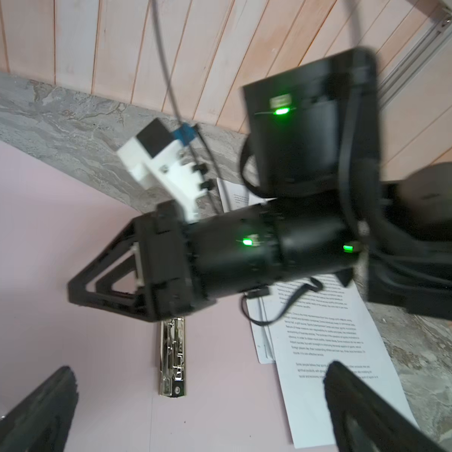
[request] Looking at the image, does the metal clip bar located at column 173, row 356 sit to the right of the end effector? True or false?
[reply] false
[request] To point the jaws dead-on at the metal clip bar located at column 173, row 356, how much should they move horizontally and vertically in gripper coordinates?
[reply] 26 millimeters left and 140 millimeters down
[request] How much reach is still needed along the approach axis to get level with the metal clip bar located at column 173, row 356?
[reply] ~122 millimeters
